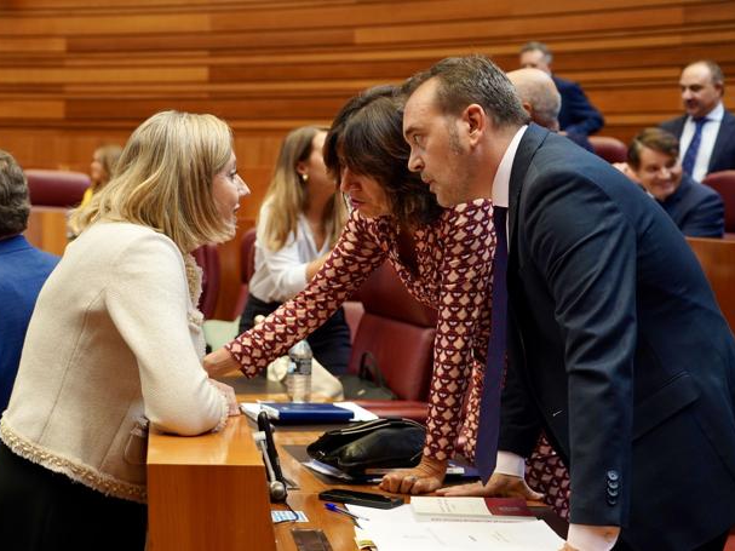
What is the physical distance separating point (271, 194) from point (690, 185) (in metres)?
1.92

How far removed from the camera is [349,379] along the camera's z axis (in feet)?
10.5

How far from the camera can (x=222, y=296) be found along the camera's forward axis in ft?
17.2

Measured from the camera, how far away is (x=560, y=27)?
683 cm

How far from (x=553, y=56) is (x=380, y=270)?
4.07 m

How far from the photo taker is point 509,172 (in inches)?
55.9

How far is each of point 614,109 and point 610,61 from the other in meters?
0.32

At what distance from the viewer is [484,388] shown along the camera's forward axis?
1559mm

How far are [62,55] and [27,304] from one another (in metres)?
7.14

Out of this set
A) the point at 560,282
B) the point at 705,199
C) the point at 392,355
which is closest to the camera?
the point at 560,282

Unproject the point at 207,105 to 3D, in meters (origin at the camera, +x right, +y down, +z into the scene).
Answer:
(-1.32, -1.40, 8.48)

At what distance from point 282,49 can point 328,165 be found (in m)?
6.28

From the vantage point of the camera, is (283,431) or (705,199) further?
(705,199)

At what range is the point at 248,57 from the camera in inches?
324

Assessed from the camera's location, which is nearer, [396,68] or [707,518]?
[707,518]

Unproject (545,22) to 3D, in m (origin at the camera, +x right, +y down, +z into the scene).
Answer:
(1.19, -1.69, 6.89)

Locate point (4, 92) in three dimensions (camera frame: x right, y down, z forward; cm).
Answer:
(-322, -162, 910)

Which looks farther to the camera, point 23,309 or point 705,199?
point 705,199

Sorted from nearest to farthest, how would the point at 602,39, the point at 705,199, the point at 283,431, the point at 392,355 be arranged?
the point at 283,431, the point at 392,355, the point at 705,199, the point at 602,39

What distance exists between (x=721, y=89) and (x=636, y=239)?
4768 mm

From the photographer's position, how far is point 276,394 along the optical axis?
8.96 feet

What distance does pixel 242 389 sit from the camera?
2.78 m

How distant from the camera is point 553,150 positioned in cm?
136
